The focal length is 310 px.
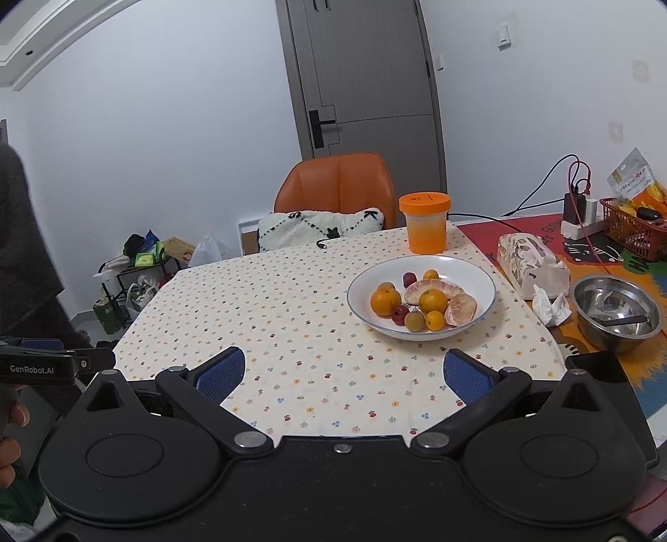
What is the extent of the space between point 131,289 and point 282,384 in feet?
6.321

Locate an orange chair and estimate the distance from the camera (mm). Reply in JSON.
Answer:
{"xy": [338, 188], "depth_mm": 1170}

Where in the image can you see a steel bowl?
(617, 311)

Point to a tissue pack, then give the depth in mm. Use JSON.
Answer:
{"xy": [532, 261], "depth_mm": 399}

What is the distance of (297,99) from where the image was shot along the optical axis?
5.356ft

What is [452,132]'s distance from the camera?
162.1 centimetres

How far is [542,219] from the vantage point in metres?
0.693

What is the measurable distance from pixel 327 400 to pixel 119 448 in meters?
0.296

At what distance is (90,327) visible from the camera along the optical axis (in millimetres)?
2076

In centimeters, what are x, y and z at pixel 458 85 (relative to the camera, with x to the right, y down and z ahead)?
(61.9, -101.8, 136.0)

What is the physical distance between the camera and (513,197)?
117.1 centimetres

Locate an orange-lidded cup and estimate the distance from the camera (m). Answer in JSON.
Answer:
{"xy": [425, 227], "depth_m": 0.575}

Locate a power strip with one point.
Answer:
(580, 227)

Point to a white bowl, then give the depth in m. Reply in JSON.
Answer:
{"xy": [475, 271], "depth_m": 0.442}

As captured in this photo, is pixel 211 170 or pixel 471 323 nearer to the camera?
pixel 471 323

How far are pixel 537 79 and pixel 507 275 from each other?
0.838 metres

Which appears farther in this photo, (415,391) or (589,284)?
(589,284)

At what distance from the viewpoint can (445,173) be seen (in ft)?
6.197

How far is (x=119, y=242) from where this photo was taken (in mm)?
1914

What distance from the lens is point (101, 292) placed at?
186.6 centimetres

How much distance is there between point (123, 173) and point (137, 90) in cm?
59.7

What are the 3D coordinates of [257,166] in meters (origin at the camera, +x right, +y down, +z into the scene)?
(-0.531, -0.680, 1.805)

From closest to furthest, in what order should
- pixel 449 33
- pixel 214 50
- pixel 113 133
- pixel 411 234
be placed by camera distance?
pixel 411 234
pixel 449 33
pixel 214 50
pixel 113 133
